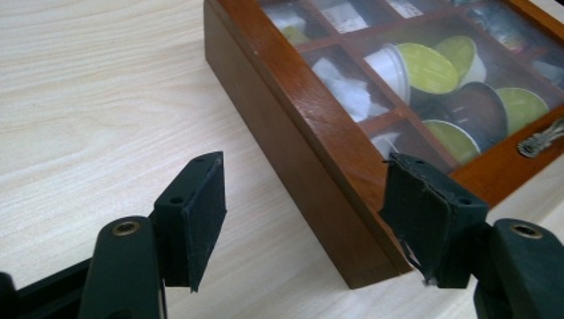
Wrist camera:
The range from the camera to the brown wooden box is 0.131 m.
